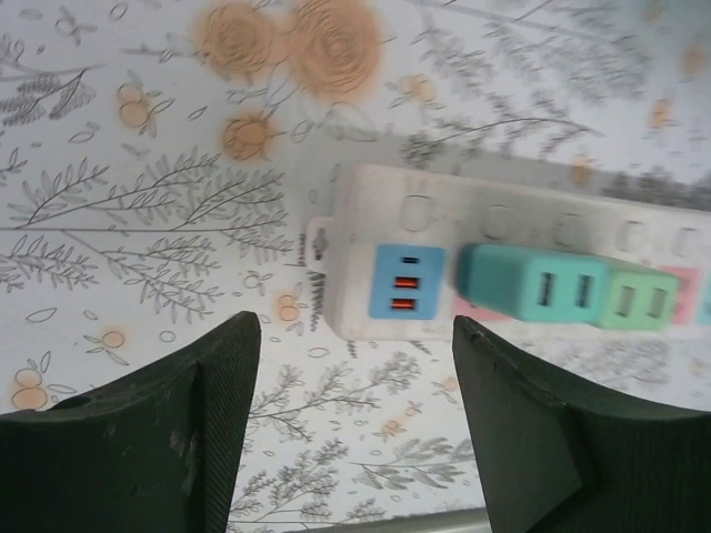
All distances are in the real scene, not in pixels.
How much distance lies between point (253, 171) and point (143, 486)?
0.484ft

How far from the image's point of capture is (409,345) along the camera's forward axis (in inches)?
9.41

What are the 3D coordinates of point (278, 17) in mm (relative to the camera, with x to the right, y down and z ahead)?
(-31, -106, 184)

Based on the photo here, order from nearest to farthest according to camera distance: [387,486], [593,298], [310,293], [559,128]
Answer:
[593,298] < [310,293] < [559,128] < [387,486]

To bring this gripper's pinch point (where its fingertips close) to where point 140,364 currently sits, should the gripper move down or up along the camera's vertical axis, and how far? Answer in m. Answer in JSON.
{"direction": "down", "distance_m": 0.026}

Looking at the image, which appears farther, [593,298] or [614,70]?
[614,70]

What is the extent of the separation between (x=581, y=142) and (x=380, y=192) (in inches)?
5.39

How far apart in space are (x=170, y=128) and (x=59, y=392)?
127 millimetres

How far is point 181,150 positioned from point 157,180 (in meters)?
0.016

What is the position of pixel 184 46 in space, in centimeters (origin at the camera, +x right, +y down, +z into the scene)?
(-6.8, -9.0, 17.6)

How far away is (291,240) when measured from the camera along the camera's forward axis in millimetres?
207

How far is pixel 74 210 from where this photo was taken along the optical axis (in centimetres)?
17.8

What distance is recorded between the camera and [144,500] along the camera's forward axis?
0.072 m

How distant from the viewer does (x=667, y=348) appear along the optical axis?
0.301 meters

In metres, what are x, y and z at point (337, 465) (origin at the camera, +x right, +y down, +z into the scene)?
(-0.008, 0.111, 0.243)

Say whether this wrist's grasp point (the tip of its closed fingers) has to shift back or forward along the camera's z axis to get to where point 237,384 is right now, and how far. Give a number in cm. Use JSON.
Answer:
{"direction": "back", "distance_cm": 2.8}

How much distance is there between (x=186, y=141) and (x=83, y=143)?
0.039 metres

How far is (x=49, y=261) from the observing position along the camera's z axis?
179 millimetres

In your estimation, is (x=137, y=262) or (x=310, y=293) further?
(x=310, y=293)

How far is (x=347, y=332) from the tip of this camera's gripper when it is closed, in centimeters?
4.6

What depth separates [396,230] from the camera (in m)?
0.189

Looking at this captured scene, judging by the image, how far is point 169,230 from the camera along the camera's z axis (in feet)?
0.624

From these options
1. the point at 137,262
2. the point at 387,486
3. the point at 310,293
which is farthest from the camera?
the point at 387,486

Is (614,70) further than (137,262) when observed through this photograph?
Yes

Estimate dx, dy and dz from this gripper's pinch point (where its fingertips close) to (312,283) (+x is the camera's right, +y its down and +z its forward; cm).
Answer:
(-2.0, -1.1, 6.6)

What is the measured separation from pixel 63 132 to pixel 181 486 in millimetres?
152

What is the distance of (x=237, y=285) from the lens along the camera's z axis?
204 mm
